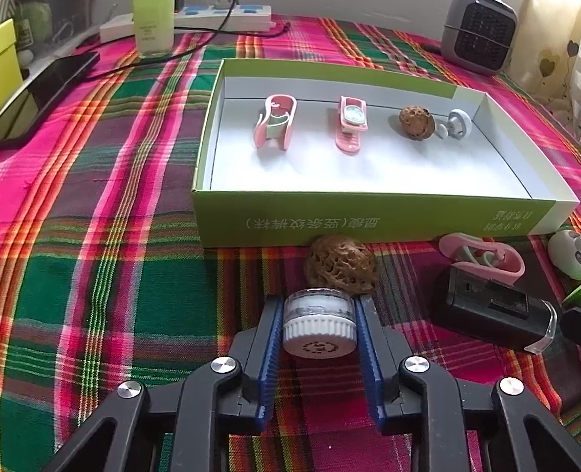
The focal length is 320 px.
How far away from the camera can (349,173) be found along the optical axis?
0.188 metres

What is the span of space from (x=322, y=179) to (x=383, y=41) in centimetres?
36.7

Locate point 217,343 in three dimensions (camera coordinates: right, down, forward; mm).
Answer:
(-30, 43, 121)

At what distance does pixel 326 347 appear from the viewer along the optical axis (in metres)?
0.107

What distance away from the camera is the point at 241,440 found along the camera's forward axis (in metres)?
0.097

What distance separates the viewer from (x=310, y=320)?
10.3 cm

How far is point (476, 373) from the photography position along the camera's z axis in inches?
4.57

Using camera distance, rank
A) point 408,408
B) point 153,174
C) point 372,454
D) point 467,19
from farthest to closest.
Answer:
point 467,19, point 153,174, point 372,454, point 408,408

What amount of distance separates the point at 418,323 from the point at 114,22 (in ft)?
1.727

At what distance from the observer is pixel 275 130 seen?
0.626ft

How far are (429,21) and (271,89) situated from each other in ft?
1.821

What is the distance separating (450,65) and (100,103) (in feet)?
1.544

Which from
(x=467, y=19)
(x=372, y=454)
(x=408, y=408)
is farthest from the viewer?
(x=467, y=19)

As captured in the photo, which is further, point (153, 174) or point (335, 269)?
point (153, 174)

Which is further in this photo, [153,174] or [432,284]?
[153,174]

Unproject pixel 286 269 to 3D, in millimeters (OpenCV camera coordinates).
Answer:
(-2, 15, 144)

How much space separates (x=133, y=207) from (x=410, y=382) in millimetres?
155

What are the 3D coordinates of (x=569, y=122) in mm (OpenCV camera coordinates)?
(653, -265, 488)

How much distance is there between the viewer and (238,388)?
0.253ft

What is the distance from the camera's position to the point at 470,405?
0.062m

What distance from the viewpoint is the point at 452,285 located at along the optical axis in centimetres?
12.3

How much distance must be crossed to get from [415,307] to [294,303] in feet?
0.208

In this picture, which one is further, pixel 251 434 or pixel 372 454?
pixel 372 454
